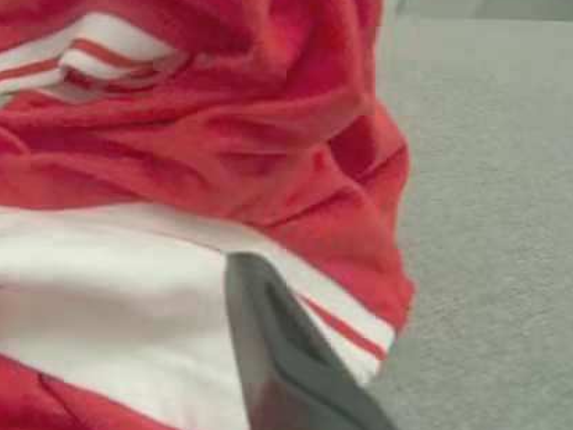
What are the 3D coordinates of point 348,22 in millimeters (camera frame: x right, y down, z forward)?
(12, -42, 160)

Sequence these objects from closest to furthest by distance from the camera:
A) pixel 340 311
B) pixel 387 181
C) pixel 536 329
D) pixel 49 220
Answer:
pixel 49 220
pixel 340 311
pixel 387 181
pixel 536 329

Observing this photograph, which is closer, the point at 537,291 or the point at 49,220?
the point at 49,220

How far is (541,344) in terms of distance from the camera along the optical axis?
0.282 metres

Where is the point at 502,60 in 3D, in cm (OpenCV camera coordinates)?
(14.9, -11.2, 56.4)

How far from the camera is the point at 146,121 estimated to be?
0.565ft

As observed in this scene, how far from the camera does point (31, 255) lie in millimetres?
145

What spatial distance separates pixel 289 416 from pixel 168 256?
0.257 feet

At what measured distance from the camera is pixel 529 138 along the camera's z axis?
44.4 centimetres

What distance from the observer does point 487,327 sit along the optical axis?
277 mm

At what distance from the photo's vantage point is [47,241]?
151 millimetres

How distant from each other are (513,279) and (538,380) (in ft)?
0.178

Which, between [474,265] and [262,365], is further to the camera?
[474,265]

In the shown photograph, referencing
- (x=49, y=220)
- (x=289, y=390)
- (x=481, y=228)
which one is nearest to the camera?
(x=289, y=390)

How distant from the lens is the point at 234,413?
164 mm

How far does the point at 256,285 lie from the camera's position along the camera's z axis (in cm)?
10.2

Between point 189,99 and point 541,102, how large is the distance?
38.2 centimetres

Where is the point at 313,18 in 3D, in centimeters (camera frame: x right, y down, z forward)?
(0.5, -4.4, 16.1)

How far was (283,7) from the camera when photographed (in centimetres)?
15.8

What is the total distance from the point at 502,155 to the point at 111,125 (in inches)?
11.09

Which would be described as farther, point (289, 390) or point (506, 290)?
point (506, 290)

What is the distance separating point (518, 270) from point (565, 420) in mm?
76

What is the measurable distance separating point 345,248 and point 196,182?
49mm
